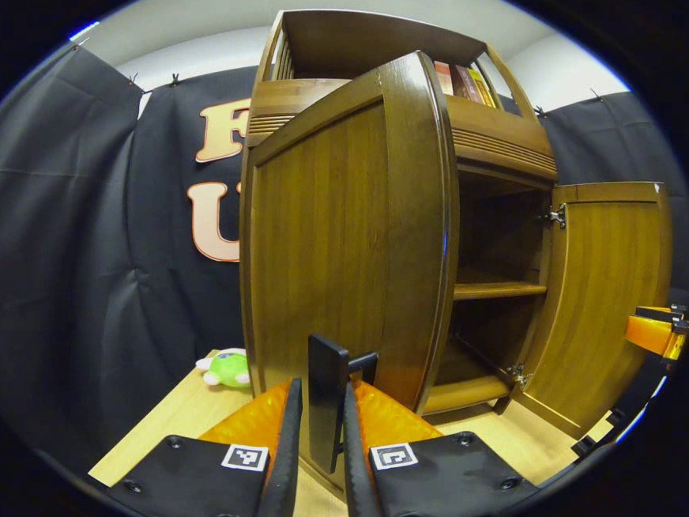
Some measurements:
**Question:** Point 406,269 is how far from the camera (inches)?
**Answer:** 5.1 in.

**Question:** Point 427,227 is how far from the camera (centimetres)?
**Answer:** 11.9 cm.

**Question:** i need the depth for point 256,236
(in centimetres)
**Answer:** 31.7 cm.

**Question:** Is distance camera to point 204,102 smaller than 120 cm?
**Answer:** Yes.

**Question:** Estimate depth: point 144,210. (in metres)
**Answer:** 0.702 m.

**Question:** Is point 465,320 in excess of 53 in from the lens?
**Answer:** No.

